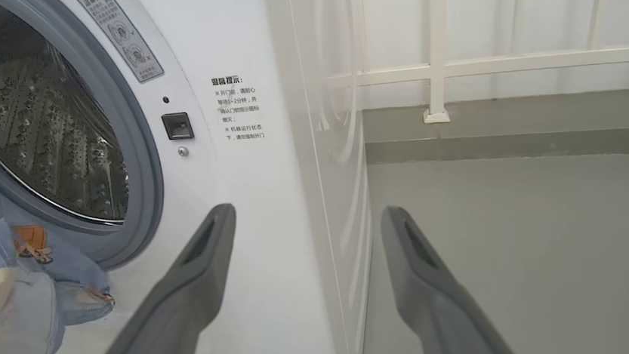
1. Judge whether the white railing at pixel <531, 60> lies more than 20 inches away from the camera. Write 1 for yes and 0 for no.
1
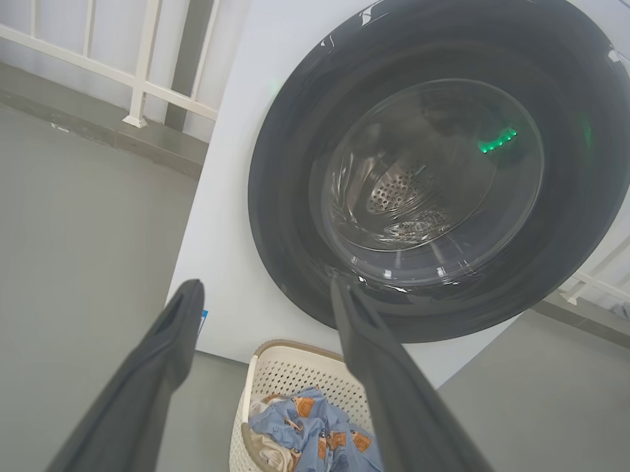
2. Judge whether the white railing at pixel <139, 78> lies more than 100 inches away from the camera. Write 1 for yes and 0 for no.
0
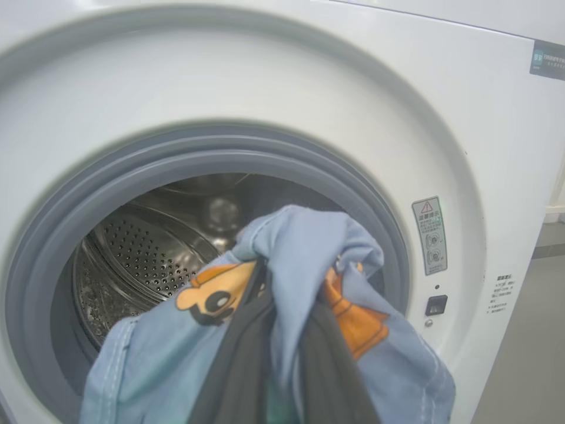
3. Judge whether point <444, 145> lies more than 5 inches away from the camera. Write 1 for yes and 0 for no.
1
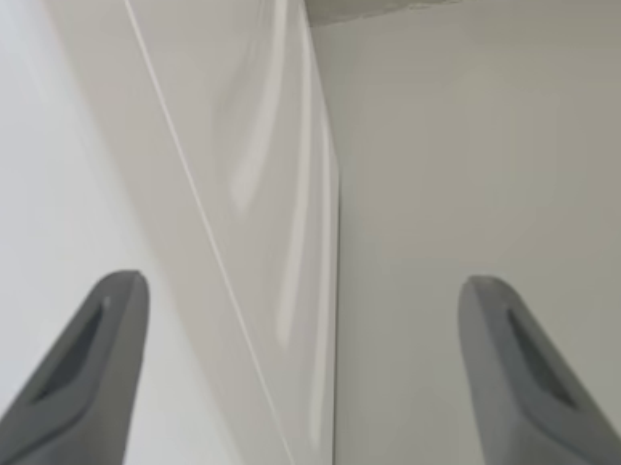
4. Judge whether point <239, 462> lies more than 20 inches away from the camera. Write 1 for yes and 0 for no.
0
